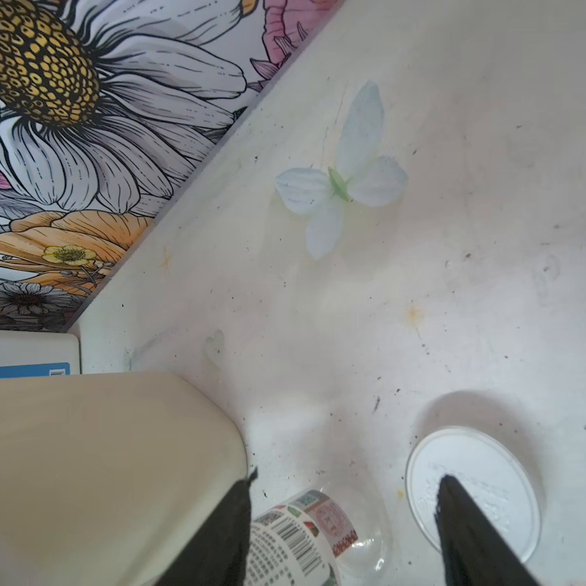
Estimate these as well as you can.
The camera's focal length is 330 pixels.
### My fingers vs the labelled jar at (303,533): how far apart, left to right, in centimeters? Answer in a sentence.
Lining my fingers up with the labelled jar at (303,533) takes a sideways move of 2 centimeters left.

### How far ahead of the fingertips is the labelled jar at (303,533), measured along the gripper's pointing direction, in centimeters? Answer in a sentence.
To be level with the labelled jar at (303,533), the gripper must still advance 4 centimeters.

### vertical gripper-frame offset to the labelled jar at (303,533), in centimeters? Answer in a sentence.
The TCP, moving up or down in the tool frame to center on the labelled jar at (303,533), needs to go 9 centimeters down.

